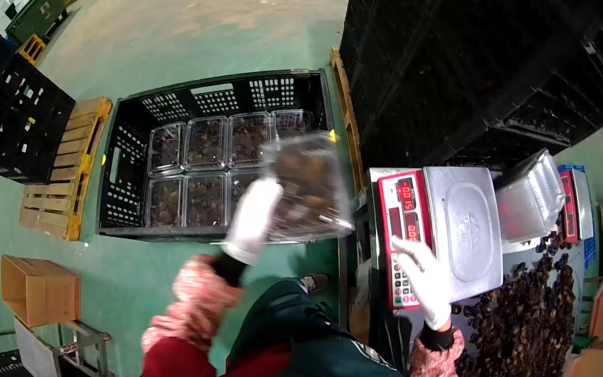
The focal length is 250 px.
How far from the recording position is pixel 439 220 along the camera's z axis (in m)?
0.443

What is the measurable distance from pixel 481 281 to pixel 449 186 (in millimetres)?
231

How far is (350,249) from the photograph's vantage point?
1.111 meters

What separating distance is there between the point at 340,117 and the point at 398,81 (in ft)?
2.437

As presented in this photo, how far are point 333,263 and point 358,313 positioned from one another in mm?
333

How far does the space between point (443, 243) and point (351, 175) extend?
972mm

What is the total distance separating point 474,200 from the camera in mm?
464

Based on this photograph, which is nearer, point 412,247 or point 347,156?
point 412,247

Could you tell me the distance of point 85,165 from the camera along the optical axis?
50.71 inches

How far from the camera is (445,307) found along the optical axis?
29.5cm

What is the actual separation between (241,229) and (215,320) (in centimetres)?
15.1

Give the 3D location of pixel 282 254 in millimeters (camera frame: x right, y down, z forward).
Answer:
(-100, 347, 1272)

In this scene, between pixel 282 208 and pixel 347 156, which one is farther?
pixel 347 156

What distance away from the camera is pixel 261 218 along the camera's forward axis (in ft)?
1.200

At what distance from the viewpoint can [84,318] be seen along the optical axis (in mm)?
1077

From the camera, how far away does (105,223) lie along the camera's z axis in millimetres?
474

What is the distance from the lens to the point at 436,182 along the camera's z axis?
0.466m

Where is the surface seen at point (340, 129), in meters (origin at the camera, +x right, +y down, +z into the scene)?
(0.248, -0.366, 1.488)

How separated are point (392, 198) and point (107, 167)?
0.702m

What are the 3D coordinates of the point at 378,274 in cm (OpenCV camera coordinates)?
(18.1, 19.6, 52.6)

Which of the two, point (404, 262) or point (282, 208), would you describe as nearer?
point (404, 262)
